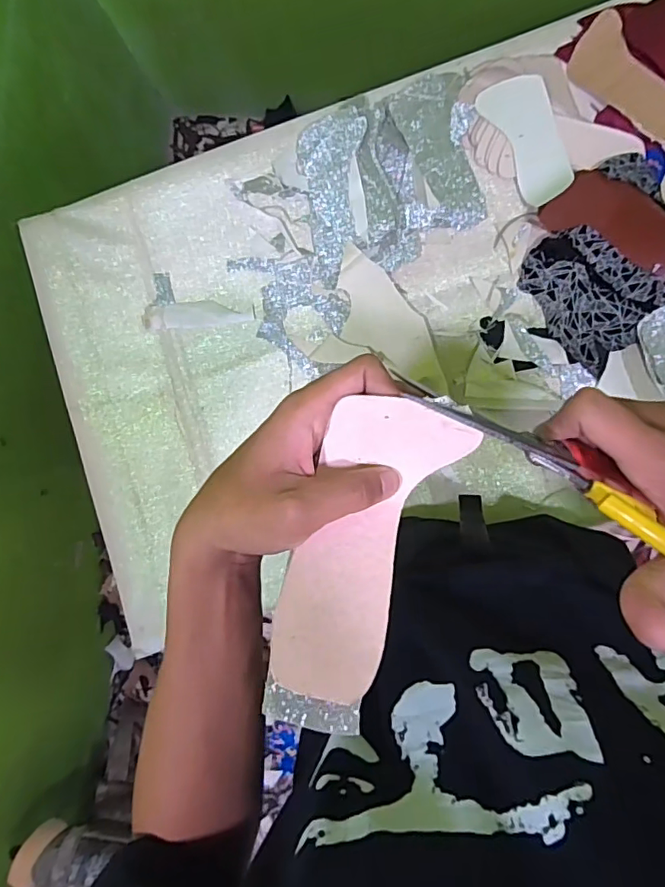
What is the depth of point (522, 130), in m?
0.620
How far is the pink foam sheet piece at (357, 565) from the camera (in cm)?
25.1
